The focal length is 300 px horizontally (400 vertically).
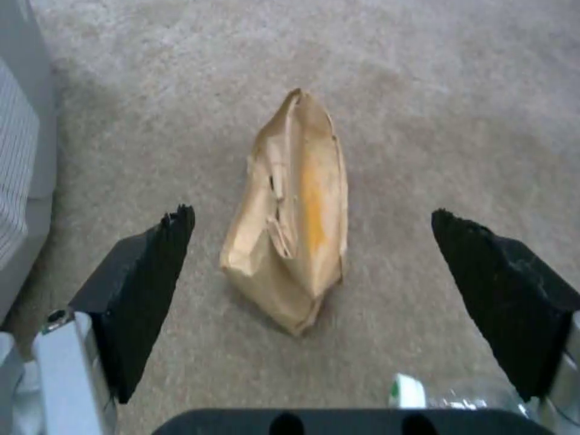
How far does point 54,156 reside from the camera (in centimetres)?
25.5

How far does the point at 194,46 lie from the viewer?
0.370 metres

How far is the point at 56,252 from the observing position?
246mm

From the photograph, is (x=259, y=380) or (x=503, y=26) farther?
(x=503, y=26)

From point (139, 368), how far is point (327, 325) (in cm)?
19.2

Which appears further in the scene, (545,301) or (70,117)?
(70,117)

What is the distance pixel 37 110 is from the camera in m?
0.245

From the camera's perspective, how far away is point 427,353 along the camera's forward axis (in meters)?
0.256

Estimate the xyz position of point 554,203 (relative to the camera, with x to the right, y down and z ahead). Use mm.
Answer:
(312, -12, 348)

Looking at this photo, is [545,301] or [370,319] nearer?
[545,301]

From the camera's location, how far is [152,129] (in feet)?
1.019

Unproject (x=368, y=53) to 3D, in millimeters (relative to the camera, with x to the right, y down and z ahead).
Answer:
(109, -174, 415)

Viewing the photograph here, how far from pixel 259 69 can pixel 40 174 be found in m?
0.240

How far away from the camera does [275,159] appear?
0.273 meters

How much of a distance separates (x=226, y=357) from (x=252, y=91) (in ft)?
0.762

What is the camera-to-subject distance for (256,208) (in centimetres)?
25.4

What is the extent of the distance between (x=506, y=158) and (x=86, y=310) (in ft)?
1.456
